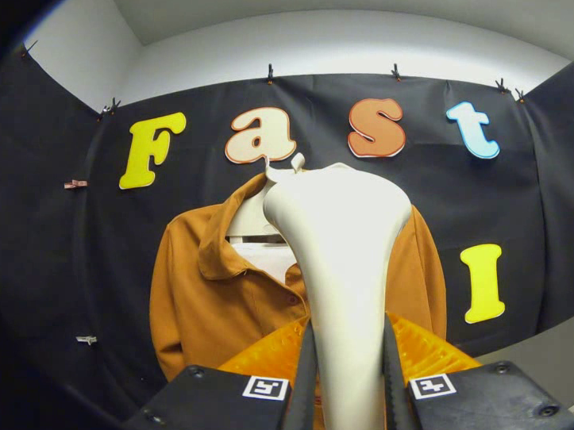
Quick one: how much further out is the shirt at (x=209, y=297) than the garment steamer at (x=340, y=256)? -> 20.4 cm
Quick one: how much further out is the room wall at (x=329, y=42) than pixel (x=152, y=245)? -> 34.0 cm
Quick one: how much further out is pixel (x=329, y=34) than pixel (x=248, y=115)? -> 29.6 cm
